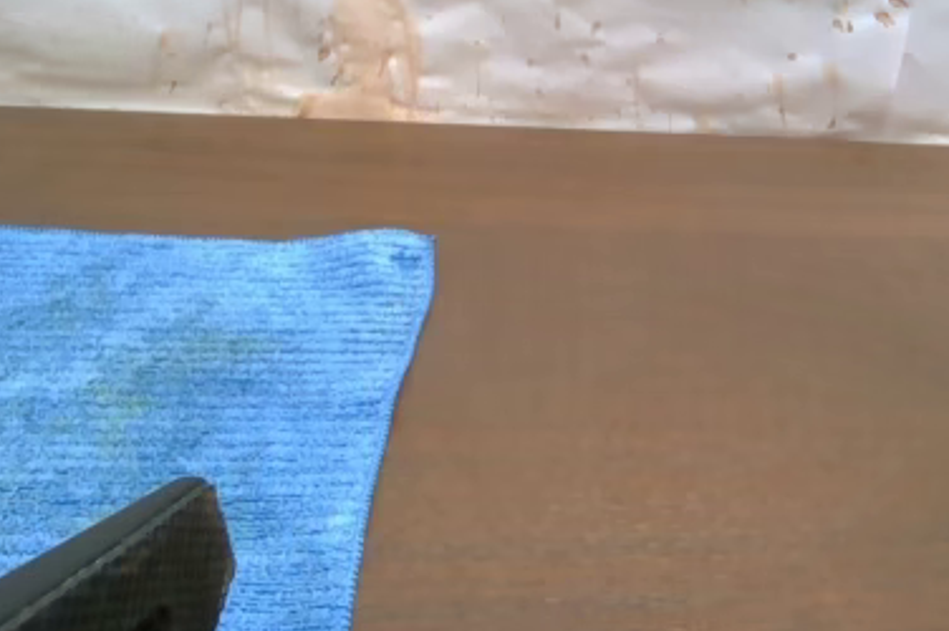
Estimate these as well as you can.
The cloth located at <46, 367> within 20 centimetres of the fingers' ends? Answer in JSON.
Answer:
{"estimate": false}
